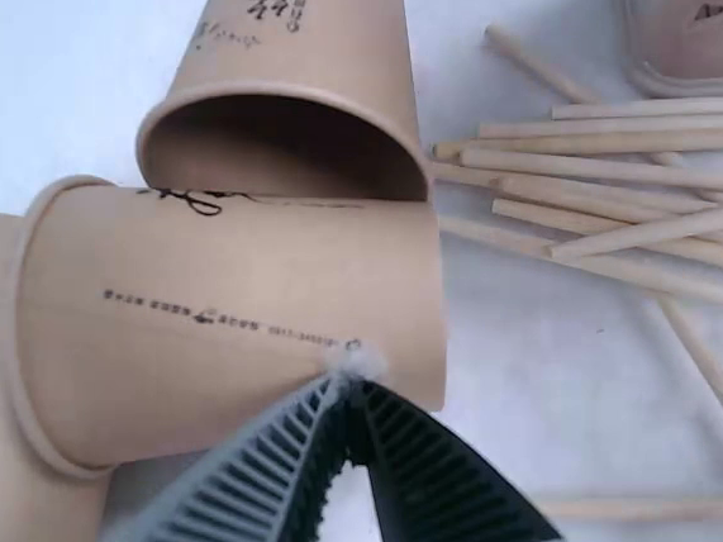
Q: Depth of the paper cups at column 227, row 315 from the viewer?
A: 11.2 cm
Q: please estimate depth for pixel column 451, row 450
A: 9.8 cm
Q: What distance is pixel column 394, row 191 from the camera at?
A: 16.1 cm
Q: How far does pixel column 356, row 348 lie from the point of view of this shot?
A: 11.7 cm
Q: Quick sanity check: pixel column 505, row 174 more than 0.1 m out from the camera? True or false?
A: true
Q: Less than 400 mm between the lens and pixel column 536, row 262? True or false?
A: true
